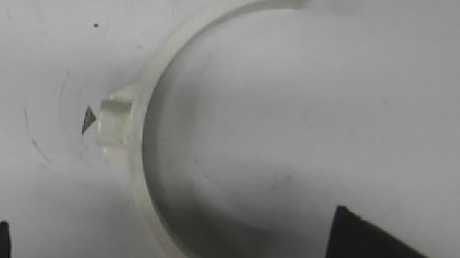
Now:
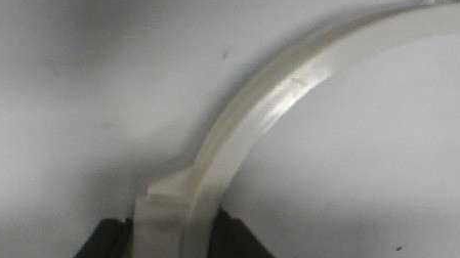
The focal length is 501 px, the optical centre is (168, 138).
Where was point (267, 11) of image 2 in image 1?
out of view
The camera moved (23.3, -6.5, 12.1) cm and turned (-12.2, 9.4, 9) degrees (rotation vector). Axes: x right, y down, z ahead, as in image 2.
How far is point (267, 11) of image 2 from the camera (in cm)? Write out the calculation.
Same point in image 1: out of view, so can't triangulate
Depth by eye ≈ 12.3 cm
